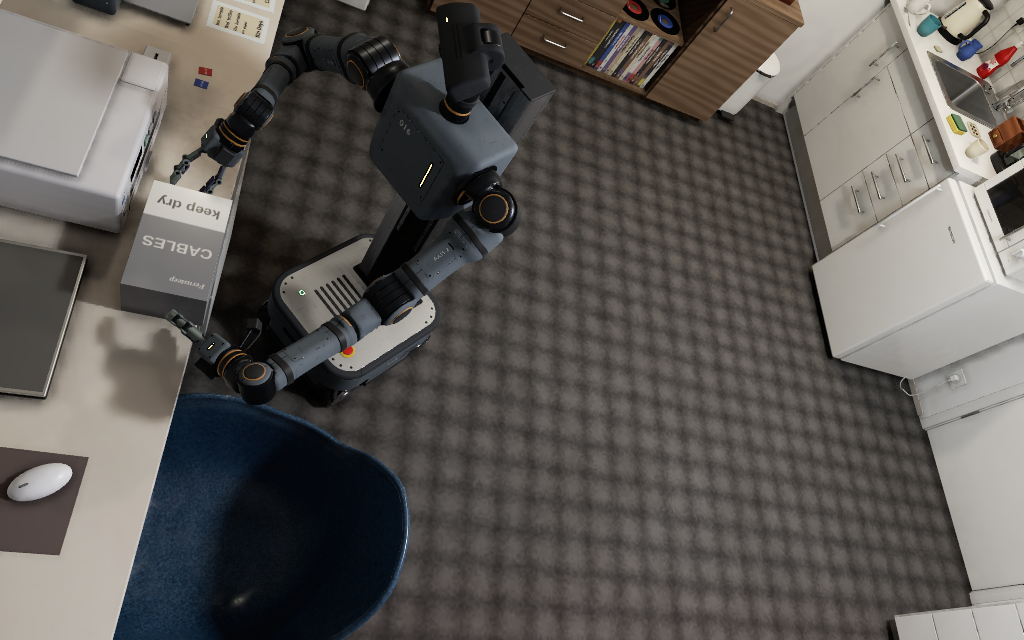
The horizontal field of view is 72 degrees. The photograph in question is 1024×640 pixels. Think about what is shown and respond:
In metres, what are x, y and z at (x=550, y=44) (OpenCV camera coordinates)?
(0.190, -1.359, 3.464)

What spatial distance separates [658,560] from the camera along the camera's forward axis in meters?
2.604

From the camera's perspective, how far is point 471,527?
2347 millimetres

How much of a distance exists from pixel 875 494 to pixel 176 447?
3.010 metres

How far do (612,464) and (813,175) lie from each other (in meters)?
2.374

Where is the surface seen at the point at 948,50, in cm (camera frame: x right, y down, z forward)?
(227.3, -140.3, 365.7)

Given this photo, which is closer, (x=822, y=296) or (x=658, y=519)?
(x=658, y=519)

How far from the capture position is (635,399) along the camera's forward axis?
289.5 centimetres

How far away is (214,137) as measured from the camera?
1.493 meters

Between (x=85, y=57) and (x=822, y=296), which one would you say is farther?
(x=822, y=296)

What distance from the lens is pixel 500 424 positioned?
256.8 cm

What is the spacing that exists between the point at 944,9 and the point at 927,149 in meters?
1.093

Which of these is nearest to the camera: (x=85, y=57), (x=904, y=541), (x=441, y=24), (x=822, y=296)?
(x=441, y=24)

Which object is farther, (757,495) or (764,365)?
(764,365)

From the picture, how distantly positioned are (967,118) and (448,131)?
305.9 centimetres

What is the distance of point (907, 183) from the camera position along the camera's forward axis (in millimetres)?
3382

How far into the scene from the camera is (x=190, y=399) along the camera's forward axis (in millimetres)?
1555

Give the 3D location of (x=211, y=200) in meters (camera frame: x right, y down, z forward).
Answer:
(-0.655, -0.261, 1.531)

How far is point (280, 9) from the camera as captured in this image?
2.023m

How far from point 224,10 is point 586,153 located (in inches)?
74.94

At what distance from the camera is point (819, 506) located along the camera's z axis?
3078mm

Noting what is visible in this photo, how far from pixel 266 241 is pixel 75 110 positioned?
3.440ft

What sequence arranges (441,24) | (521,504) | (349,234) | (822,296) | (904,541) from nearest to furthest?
1. (441,24)
2. (521,504)
3. (349,234)
4. (904,541)
5. (822,296)
